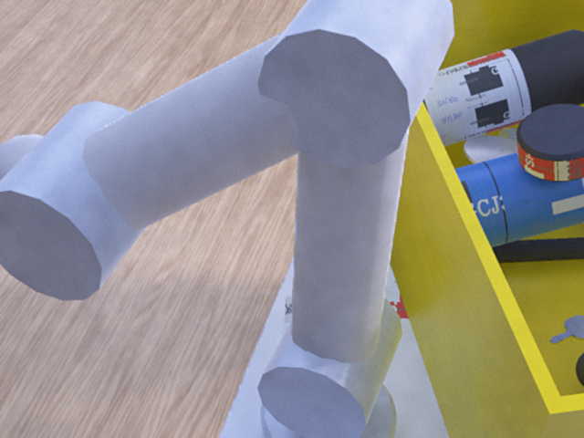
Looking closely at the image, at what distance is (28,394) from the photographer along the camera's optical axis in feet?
5.700

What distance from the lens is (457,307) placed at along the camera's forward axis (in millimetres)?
770

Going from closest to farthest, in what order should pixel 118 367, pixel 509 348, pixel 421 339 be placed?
pixel 509 348, pixel 421 339, pixel 118 367

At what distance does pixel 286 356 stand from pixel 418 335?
23.4 cm

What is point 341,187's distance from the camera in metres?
0.584

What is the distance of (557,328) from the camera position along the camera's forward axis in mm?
931

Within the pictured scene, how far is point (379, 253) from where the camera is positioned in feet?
2.092

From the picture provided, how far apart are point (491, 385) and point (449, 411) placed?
13.2cm

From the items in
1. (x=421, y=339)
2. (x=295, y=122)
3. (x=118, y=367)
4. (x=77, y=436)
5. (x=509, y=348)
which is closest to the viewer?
(x=295, y=122)

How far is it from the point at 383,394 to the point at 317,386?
139mm

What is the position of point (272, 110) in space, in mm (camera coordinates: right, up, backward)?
(-12, 65, -539)

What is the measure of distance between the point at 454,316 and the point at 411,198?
0.148m

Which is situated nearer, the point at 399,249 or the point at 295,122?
the point at 295,122

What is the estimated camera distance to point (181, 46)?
2.666 metres

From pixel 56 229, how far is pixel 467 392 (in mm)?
390

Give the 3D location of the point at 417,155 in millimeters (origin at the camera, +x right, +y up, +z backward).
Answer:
(119, 60, -847)

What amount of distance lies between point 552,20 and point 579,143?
304 mm

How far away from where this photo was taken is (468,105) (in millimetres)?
1021

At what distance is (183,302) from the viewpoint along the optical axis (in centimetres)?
191.9

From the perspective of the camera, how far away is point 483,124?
1.036 meters

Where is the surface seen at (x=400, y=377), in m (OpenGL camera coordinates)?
(0.107, -0.157, -0.886)

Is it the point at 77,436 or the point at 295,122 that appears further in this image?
the point at 77,436

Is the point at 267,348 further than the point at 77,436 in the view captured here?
No
